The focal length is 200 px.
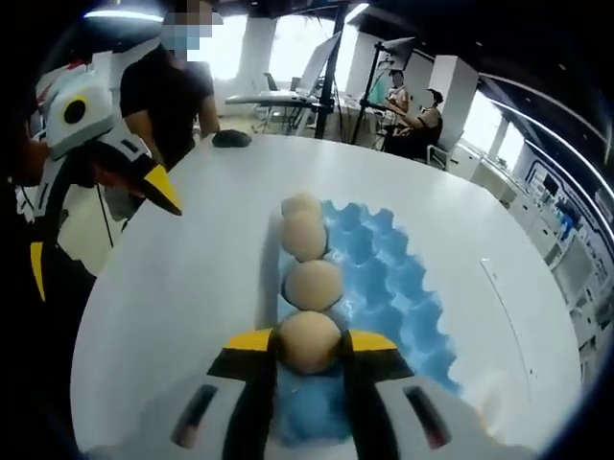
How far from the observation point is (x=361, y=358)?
74 millimetres

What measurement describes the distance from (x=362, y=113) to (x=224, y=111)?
3.42m

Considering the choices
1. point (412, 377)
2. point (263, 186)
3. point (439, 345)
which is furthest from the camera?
point (263, 186)

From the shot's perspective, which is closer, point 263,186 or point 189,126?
point 263,186

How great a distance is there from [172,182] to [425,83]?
16.841 feet

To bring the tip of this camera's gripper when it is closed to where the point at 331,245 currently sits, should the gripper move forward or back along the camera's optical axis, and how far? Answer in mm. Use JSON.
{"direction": "forward", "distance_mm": 59}

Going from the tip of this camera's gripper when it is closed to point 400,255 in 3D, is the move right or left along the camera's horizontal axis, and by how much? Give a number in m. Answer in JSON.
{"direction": "right", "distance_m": 0.089}

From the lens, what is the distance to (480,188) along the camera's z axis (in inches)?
25.95

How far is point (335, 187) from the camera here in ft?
1.13

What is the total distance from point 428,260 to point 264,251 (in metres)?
0.22

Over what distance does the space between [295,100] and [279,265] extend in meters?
0.55

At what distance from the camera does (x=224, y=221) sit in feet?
0.78

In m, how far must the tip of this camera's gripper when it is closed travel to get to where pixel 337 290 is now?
0.02

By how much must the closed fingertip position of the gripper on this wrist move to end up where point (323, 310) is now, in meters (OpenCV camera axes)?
(-0.002, -0.005, 0.005)

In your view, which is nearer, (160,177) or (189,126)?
(160,177)

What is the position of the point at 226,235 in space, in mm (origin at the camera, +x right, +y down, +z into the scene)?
(-97, -2, 222)

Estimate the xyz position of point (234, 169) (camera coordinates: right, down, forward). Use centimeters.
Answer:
(-14.0, -12.6, 34.2)

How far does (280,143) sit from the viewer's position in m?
0.48

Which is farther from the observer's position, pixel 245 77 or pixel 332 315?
pixel 245 77

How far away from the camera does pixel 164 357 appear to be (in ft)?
0.36

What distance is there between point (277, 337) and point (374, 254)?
12.1cm

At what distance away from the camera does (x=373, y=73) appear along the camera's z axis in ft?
4.03

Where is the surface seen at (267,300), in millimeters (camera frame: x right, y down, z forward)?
(-39, 57, 174)

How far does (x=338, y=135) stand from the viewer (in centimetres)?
180.7

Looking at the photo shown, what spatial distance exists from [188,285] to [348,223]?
0.611 ft

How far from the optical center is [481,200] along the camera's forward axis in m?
0.53

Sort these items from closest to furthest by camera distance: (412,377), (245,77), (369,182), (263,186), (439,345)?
1. (412,377)
2. (439,345)
3. (263,186)
4. (369,182)
5. (245,77)
